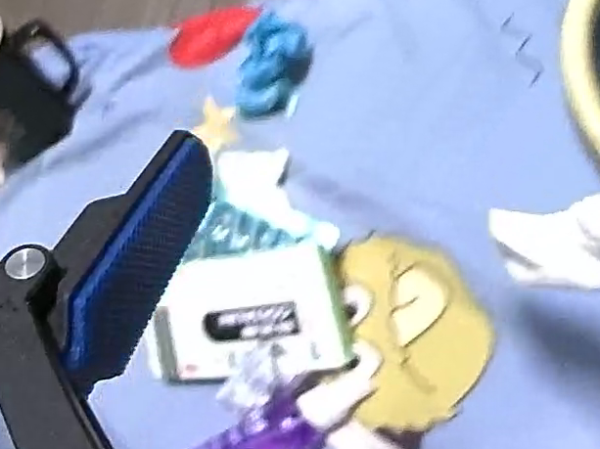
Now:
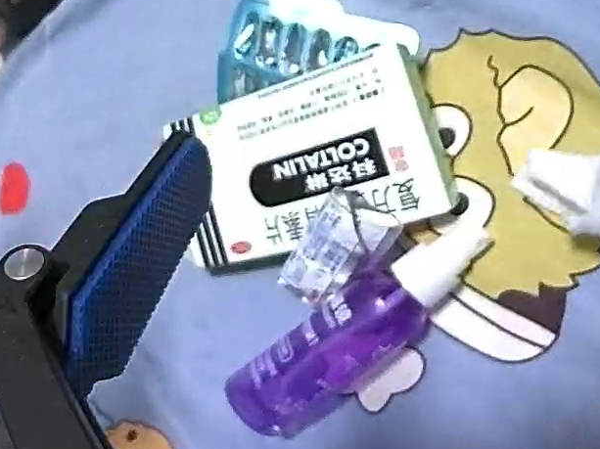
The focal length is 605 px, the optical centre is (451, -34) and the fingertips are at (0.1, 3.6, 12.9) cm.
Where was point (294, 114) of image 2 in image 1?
[238, 278]
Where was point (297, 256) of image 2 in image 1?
[231, 380]
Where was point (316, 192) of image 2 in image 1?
[249, 338]
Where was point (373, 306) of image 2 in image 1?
[283, 423]
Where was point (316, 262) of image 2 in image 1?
[245, 386]
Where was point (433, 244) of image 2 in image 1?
[331, 384]
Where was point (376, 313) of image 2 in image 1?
[285, 428]
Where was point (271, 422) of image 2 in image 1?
out of view
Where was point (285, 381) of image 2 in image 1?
out of view
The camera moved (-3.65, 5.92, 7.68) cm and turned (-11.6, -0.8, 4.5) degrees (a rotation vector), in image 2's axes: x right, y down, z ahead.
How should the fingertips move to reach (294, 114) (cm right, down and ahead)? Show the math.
Same point in image 1: (238, 278)
Lens distortion: too large to triangulate
Estimated depth ~ 23.9 cm
Right of the camera ~ -6.5 cm
Down from the camera ~ 6.2 cm
Offset = (right, down, depth) - fingertips = (-6.5, 6.2, 23.9) - (0.1, 3.6, 12.9) = (-6.6, 2.6, 11.0) cm
Between the fingers? no
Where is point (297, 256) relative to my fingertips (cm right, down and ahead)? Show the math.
Same point in image 1: (231, 380)
Lens distortion: too large to triangulate
Estimated depth ~ 21.8 cm
Right of the camera ~ -6.2 cm
Down from the camera ~ 11.7 cm
Offset = (right, down, depth) - fingertips = (-6.2, 11.7, 21.8) - (0.1, 3.6, 12.9) = (-6.3, 8.1, 8.9) cm
Between the fingers? no
